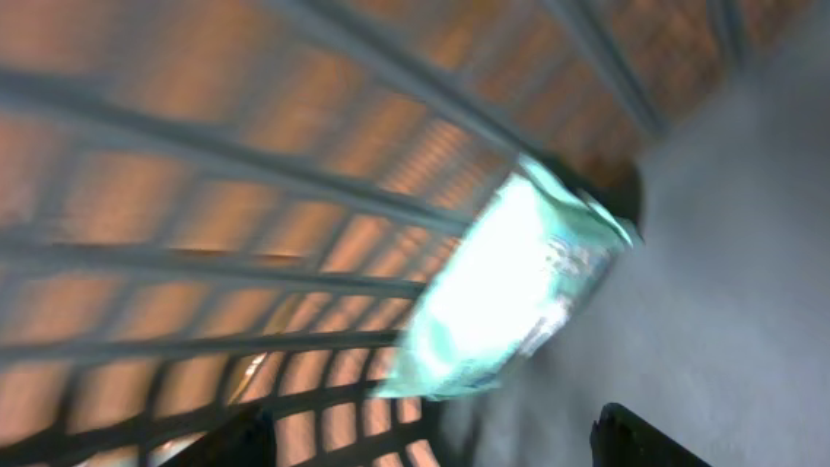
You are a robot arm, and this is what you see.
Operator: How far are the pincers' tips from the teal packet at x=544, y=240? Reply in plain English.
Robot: From the end effector fingertips to the teal packet it is 10.3 cm.
